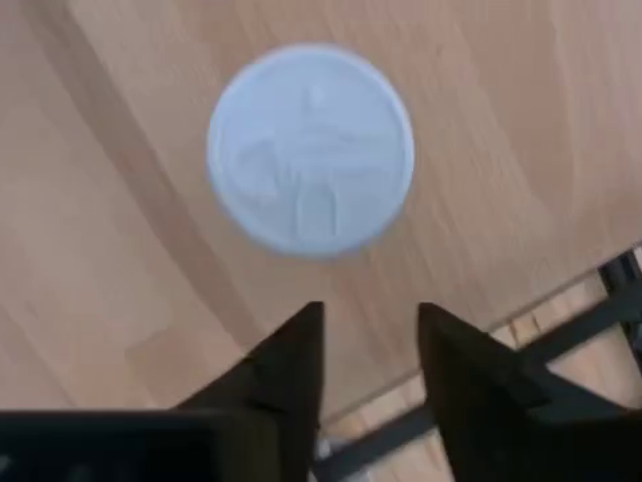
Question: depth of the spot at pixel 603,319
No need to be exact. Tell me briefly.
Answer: Approximately 14 centimetres.

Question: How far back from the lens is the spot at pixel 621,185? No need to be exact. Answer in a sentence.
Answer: I'd estimate 17 centimetres.

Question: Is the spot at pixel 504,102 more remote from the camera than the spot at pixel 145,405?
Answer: no

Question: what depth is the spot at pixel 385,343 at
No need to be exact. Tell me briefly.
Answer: 17 centimetres, roughly.

